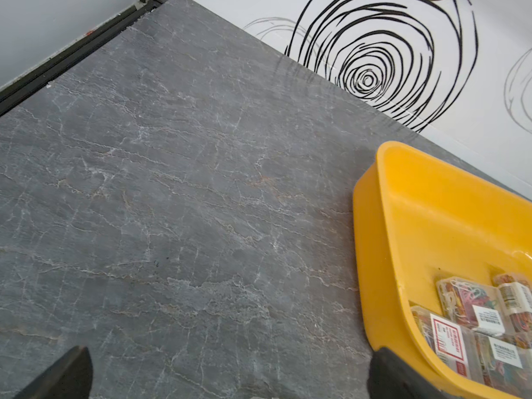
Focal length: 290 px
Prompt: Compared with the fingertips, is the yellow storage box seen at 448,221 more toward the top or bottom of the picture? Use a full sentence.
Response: The yellow storage box seen at 448,221 is closer to the top edge than the fingertips.

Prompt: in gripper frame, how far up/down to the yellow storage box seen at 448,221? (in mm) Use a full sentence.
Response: The TCP, moving up or down in the end effector's frame to center on the yellow storage box seen at 448,221, needs to go 132 mm down.

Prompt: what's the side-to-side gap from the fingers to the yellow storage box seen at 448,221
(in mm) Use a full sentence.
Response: Centering the tool tip on the yellow storage box seen at 448,221 calls for a sideways translation of 307 mm right.

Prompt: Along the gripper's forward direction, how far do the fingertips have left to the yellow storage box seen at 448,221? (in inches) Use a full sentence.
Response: The axial distance from the jaws to the yellow storage box seen at 448,221 is 11 in.

